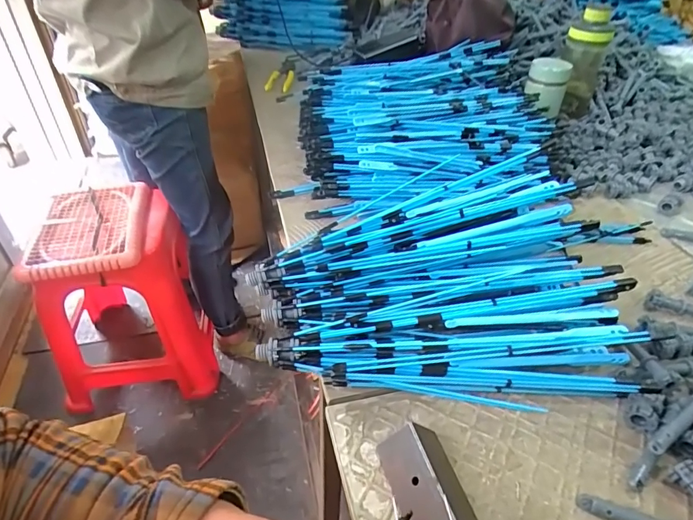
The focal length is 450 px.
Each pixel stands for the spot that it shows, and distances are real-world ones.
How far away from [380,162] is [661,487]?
0.423 m

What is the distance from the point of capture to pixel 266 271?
0.410 meters

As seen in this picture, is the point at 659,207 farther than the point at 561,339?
Yes

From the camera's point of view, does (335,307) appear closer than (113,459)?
No

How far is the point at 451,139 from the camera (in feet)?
1.957

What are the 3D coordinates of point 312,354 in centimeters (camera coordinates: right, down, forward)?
(-2.8, 7.9, 37.5)

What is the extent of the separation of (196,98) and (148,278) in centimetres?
40.6

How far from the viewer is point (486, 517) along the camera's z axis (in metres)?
0.310

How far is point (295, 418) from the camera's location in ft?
3.916

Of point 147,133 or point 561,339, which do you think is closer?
point 561,339

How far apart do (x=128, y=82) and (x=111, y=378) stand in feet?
2.308

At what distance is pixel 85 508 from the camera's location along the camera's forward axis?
0.265 meters

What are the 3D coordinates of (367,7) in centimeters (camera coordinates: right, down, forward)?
(5.0, -60.8, 108.2)

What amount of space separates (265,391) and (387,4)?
1049mm

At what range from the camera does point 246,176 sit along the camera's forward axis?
1430 mm

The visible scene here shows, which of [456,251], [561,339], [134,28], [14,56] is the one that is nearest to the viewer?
[561,339]

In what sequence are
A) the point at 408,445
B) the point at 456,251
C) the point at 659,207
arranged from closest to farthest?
the point at 408,445 < the point at 456,251 < the point at 659,207

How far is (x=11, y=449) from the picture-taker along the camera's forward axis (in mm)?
286

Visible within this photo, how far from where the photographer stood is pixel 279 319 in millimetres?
409

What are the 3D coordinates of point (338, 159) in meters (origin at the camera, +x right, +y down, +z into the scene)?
(-0.010, -0.127, 0.568)

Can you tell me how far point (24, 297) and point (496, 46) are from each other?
57.20 inches

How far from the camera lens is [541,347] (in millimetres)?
373

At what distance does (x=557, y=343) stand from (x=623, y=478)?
105mm
